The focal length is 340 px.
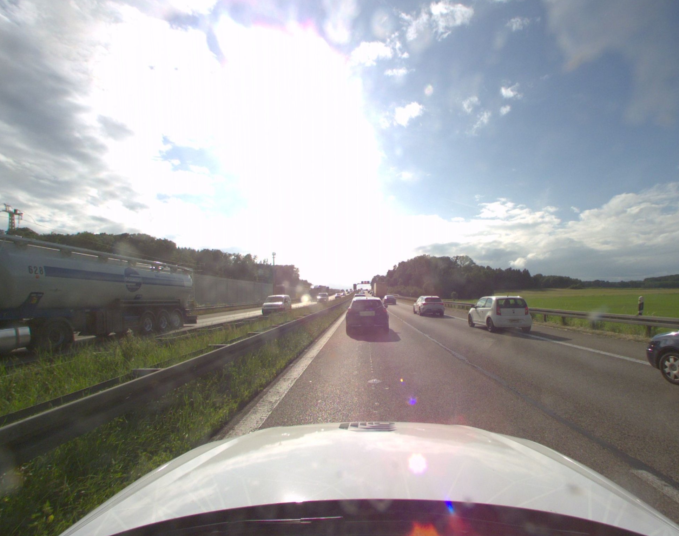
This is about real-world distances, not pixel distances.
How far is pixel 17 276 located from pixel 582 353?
57.2 feet

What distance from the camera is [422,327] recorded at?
15.9 metres

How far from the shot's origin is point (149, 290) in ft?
58.6

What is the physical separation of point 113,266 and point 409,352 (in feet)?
44.9

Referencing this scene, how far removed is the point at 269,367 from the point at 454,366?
12.3ft

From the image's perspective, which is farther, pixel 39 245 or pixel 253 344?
pixel 39 245

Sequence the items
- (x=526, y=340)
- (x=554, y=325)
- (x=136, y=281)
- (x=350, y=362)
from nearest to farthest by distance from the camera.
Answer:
(x=350, y=362), (x=526, y=340), (x=554, y=325), (x=136, y=281)

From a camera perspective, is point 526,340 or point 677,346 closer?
point 677,346

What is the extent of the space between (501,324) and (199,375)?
11578 mm

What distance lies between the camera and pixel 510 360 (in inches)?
292

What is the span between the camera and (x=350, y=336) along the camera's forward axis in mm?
12550

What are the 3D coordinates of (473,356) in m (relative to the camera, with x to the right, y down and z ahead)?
(3.29, 2.13, 7.99)

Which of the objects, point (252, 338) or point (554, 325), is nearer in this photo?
point (252, 338)

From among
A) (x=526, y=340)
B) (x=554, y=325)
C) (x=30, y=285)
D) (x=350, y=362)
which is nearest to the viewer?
(x=350, y=362)

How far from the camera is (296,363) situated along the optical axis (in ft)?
25.5

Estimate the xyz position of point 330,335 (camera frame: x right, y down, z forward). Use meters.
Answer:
(-0.33, 2.61, 13.24)

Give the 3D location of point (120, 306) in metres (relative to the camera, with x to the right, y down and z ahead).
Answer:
(-9.96, 1.78, 16.24)

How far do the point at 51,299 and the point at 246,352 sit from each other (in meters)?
10.2

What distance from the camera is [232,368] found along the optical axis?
562 centimetres

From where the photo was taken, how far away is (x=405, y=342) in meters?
10.8

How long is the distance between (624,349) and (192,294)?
2185 cm

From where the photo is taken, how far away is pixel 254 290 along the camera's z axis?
260ft

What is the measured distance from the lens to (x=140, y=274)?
17.2m
